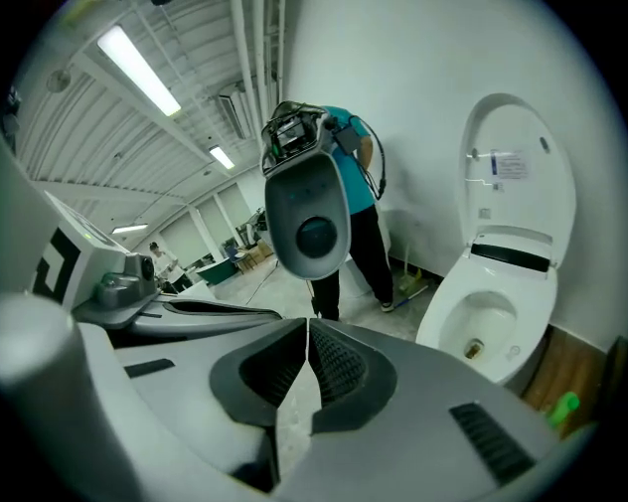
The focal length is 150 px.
[request] Where in the image can you see a person?
[reply] column 362, row 194
[request] Tell me how far into the scene pixel column 310, row 137 sits, measured from the camera.
[reply] around 0.56 m
[request] Camera distance of pixel column 283, row 315?
[reply] around 1.43 m
